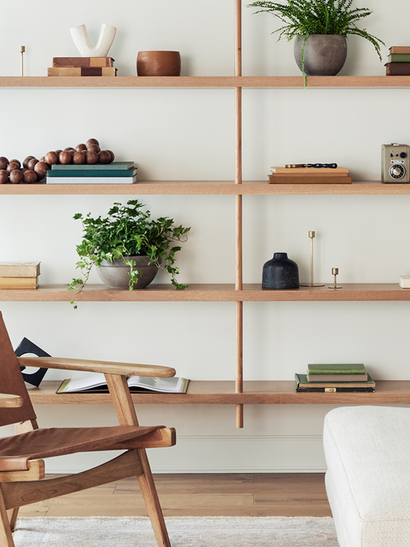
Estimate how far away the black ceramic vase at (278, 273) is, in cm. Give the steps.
Edge pixels: (262, 271), (298, 271)
Real size ≈ 14.0 cm
Size in pixels = 298 - 262 = 36 px
Focal length ≈ 930 px
Distance from the camera = focal length * real size / size in pixels = 930 * 14.0 / 36 = 361.7 cm
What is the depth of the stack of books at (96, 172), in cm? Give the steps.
Edge pixels: (47, 172), (136, 172)
Real size ≈ 33.6 cm
Size in pixels = 136 - 47 = 89 px
Distance from the camera = focal length * real size / size in pixels = 930 * 33.6 / 89 = 351.1 cm
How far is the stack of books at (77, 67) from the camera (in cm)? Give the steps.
Edge pixels: (47, 69), (116, 69)
Real size ≈ 25.9 cm
Size in pixels = 116 - 47 = 69 px
Distance from the camera = focal length * real size / size in pixels = 930 * 25.9 / 69 = 349.1 cm
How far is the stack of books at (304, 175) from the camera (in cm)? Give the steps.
Edge pixels: (268, 175), (349, 175)
Real size ≈ 30.4 cm
Size in pixels = 349 - 268 = 81 px
Distance from the camera = focal length * real size / size in pixels = 930 * 30.4 / 81 = 349.0 cm
